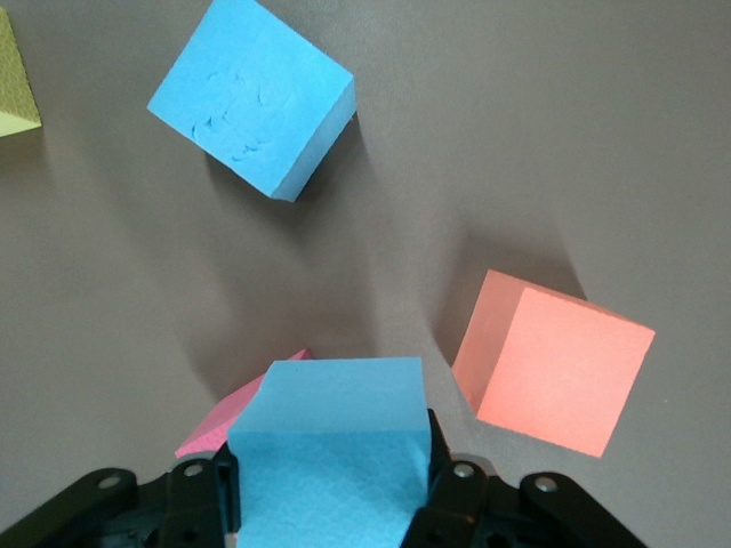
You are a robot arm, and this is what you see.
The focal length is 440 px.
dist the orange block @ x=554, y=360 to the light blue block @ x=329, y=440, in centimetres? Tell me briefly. Estimated: 11.3 cm.
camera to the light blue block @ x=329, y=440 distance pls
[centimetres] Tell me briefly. Depth: 11.9 cm.
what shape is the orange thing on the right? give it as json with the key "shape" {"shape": "cube"}
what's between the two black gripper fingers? a light blue block
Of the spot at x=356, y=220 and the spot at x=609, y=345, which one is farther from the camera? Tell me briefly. That's the spot at x=356, y=220.
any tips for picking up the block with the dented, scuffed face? grip it gently on two opposite sides so you don't mark its surface any more.
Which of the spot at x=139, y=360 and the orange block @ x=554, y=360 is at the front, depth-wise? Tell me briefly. It looks like the orange block @ x=554, y=360 is nearer.
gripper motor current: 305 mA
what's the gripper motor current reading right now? the gripper motor current is 305 mA.
